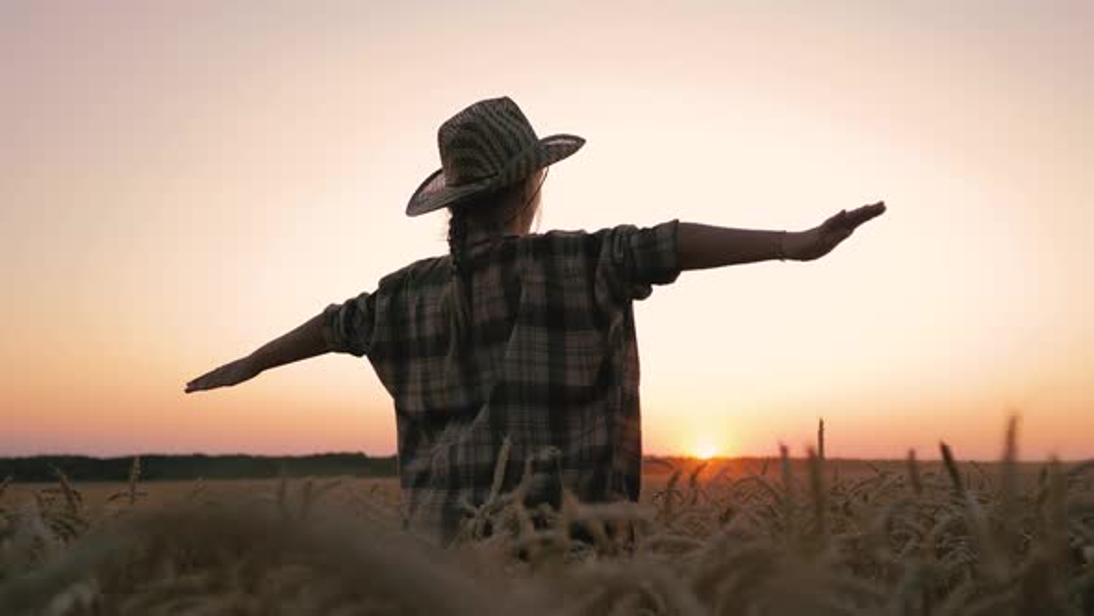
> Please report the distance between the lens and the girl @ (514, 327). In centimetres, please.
299.3 cm
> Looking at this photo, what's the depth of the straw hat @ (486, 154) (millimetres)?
3183 mm
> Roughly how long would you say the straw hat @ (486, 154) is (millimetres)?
363 mm
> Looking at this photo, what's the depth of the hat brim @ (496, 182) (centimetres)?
315.5 cm
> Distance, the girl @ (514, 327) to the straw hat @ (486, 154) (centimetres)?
38.6 cm
